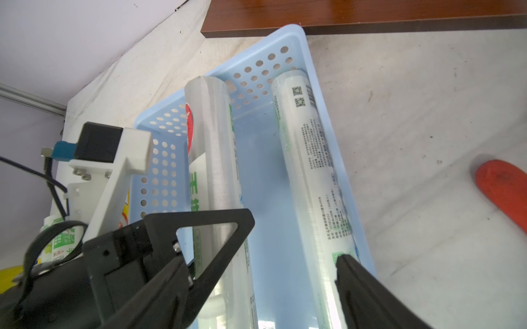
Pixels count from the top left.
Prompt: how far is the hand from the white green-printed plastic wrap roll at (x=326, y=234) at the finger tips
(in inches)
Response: ~3.5 in

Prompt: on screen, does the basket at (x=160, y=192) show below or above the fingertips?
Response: above

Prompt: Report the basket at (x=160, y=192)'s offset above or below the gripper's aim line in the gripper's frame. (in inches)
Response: down by 2.8 in

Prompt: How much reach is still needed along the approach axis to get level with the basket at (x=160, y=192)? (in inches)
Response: ~6.3 in

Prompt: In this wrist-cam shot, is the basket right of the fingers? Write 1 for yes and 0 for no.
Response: 0

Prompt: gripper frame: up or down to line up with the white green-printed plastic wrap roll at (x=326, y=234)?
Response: down

